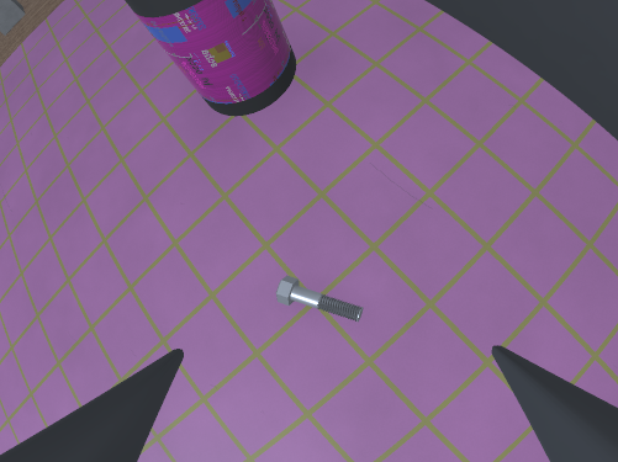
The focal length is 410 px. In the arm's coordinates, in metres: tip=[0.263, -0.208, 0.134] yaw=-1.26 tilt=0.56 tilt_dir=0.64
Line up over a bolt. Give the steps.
Bolt: pixel (315, 299)
Spot straight below the gripper: (364, 353)
Gap right in the image ≈ -0.022 m
Gap up in the image ≈ 0.027 m
Image right, in the arm's axes = (cos(yaw), sin(yaw)) = (cos(-1.26), sin(-1.26)) = (0.306, -0.952)
Image up, in the arm's axes = (-sin(yaw), cos(yaw)) = (0.952, 0.306)
Move = gap right × image right + gap up × image up = -0.022 × (0.306, -0.952) + 0.027 × (0.952, 0.306) = (0.019, 0.029) m
New position = tip + move = (0.263, -0.208) + (0.019, 0.029) = (0.282, -0.179) m
Distance to move = √(0.019² + 0.029²) = 0.035 m
Already lined up (within 0.02 m)? 0.035 ≥ 0.02, so no
